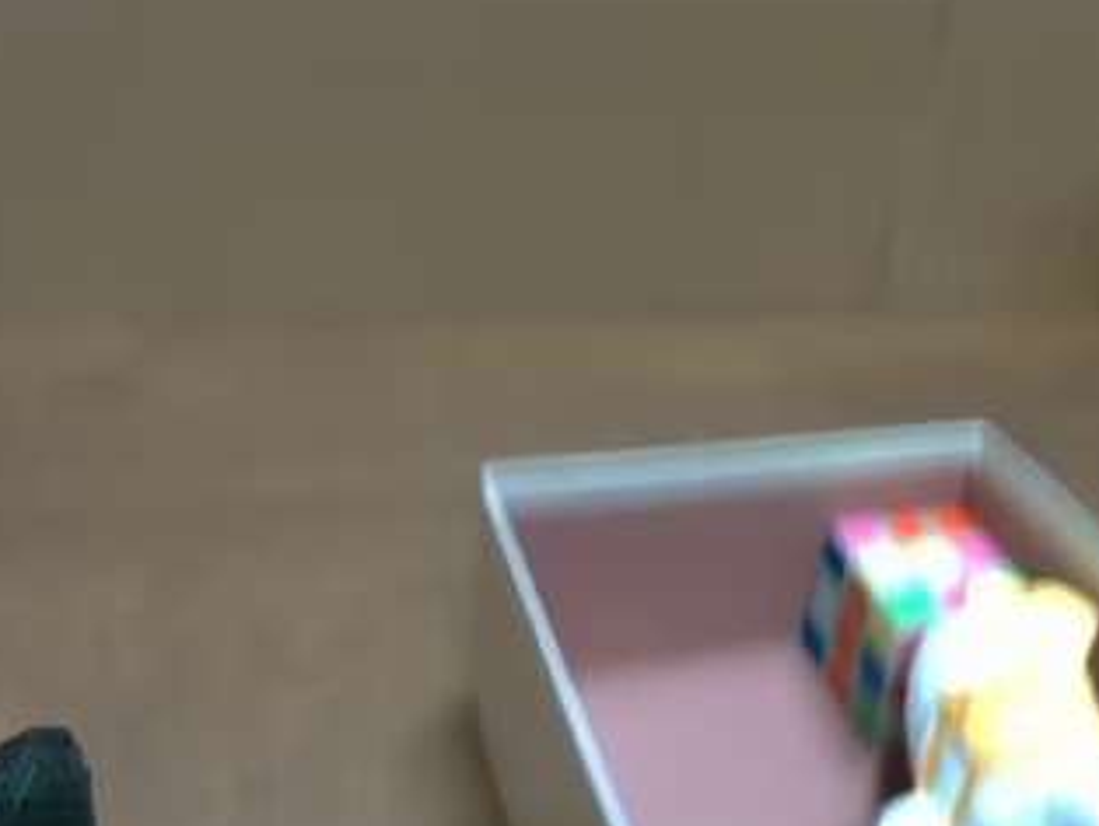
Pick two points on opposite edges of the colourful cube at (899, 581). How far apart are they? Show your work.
True size: about 7.7 cm
Edge pixels: (825, 674), (959, 508)
Size in the image = sqrt((959 - 825)^2 + (674 - 508)^2) = 213 px
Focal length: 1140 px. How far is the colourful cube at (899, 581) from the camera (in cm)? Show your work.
Distance = focal length * true size / size in the image = 1140 * 7.7 / 213 = 41.2 cm
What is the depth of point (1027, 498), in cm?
38.3
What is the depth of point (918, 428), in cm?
58.5
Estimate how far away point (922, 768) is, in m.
0.33
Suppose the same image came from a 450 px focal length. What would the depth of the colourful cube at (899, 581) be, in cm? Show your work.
Distance = focal length * true size / size in the image = 450 * 7.7 / 213 = 16.3 cm
